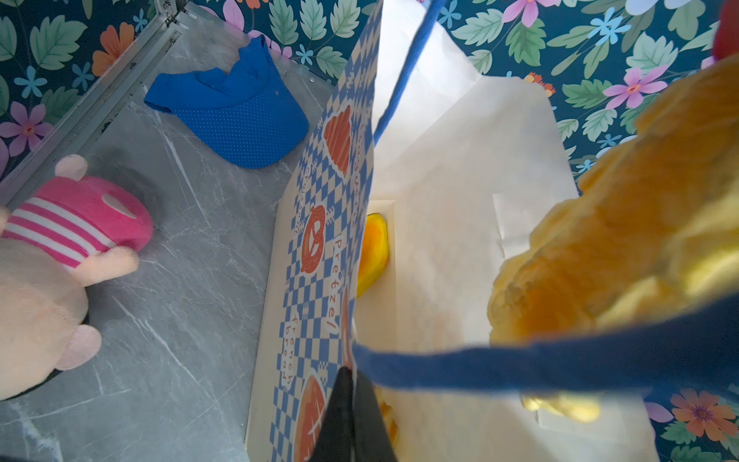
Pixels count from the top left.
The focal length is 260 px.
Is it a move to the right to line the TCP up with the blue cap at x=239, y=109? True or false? False.
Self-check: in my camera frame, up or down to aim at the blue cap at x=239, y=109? up
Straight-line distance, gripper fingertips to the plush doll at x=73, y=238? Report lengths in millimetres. 275
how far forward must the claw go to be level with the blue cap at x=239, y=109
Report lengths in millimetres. 333
